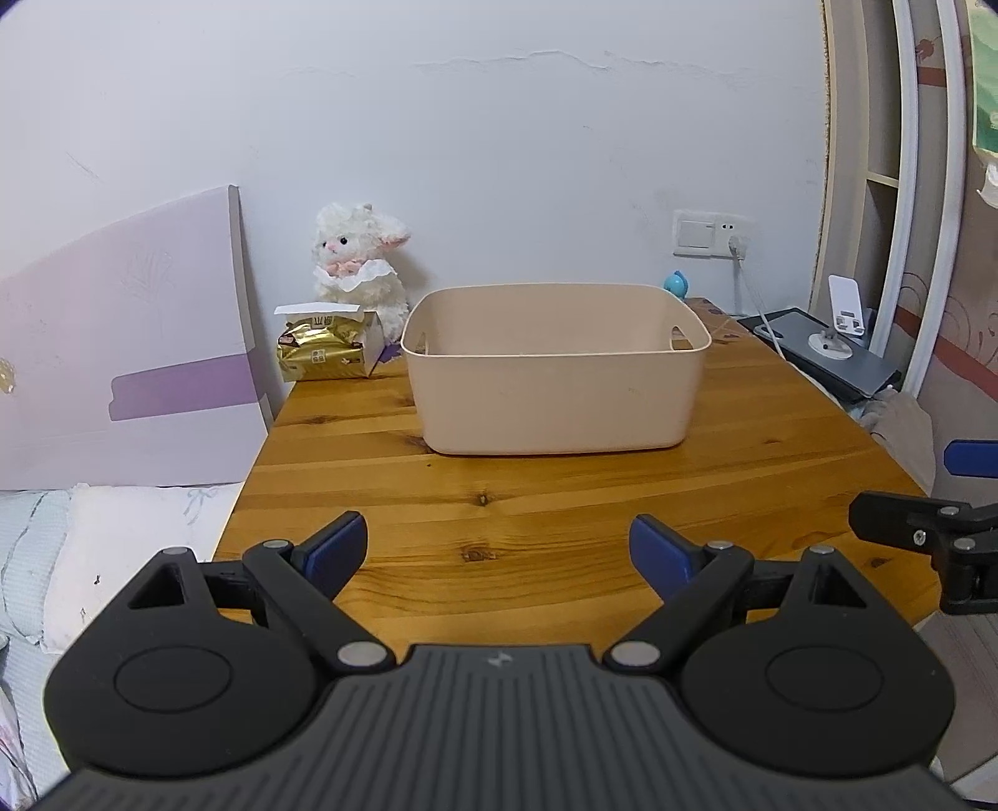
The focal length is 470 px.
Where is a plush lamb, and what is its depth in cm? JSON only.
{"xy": [358, 262], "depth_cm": 66.9}
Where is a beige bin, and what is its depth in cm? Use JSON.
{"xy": [554, 369], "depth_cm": 38.8}
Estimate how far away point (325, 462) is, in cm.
47.5
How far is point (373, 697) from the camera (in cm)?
5.1
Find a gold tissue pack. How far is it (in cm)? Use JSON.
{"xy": [325, 349], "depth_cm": 61.4}
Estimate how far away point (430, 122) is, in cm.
66.5
